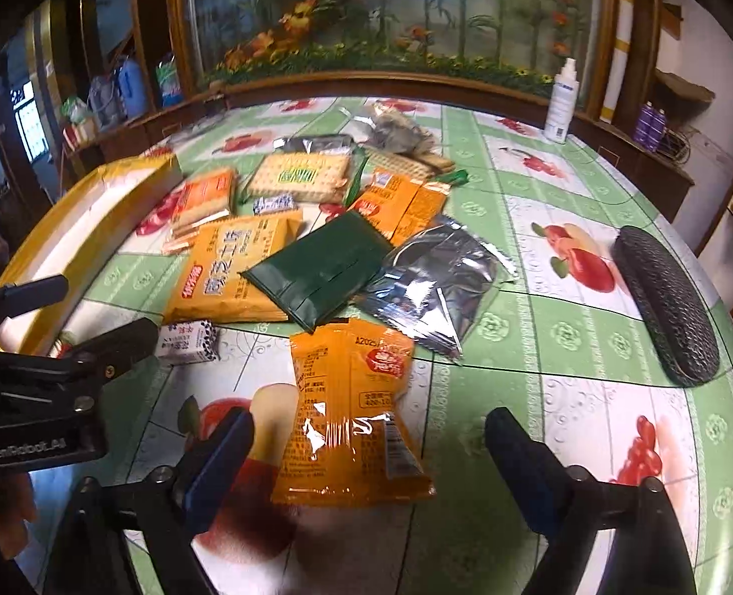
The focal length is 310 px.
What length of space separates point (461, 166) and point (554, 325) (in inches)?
8.55

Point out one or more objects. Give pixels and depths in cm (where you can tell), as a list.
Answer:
- dark green flat packet [321,270]: 16.8 cm
- silver foil bag [431,290]: 15.1 cm
- dark glasses case [666,305]
- orange snack pouch [348,410]: 11.4 cm
- large yellow cracker pack [233,275]: 16.7 cm

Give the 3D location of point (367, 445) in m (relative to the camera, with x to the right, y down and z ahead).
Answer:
(0.000, 0.056, 0.108)

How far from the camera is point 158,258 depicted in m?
0.216

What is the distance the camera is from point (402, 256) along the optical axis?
0.170m

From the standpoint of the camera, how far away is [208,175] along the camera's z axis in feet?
0.874

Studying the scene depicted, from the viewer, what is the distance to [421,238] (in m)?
0.183

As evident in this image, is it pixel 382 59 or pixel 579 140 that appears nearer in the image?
pixel 579 140

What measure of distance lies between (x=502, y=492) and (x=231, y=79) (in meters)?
1.564

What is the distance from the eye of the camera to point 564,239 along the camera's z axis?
0.737 ft

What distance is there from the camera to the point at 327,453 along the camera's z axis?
4.21 inches

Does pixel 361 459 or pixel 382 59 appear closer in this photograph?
pixel 361 459

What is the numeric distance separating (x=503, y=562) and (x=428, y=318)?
0.122 meters

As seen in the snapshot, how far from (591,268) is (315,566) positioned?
27.0 centimetres

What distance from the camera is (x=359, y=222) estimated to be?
198 millimetres

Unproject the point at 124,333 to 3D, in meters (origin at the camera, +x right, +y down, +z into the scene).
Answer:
(-0.101, 0.013, 0.099)

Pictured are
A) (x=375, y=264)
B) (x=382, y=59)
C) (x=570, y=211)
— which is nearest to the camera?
(x=375, y=264)

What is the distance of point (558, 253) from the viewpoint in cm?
21.0
